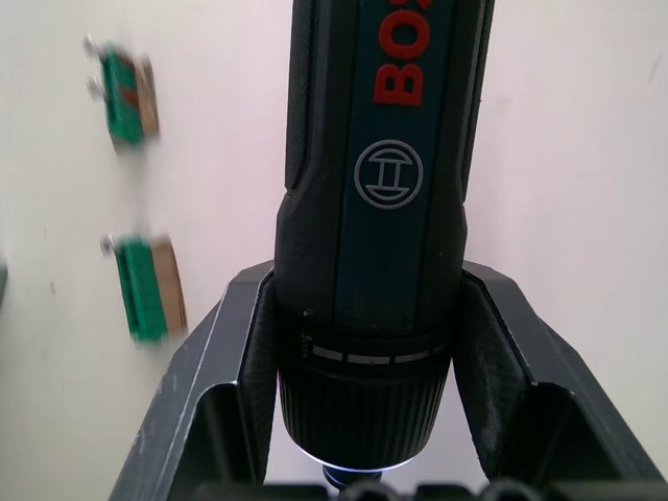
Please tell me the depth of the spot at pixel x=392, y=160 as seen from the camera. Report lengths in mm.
67 mm.

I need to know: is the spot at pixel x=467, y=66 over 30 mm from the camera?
Yes.

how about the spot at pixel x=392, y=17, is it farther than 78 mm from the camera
No.

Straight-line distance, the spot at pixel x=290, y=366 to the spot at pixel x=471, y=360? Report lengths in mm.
36 mm.

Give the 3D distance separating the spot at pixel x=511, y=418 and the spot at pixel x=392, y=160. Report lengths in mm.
45 mm.

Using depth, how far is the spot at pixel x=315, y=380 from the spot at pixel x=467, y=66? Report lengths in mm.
62 mm.

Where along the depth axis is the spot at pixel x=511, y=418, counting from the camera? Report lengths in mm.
63 mm.

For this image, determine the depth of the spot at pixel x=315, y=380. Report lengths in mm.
80 mm.

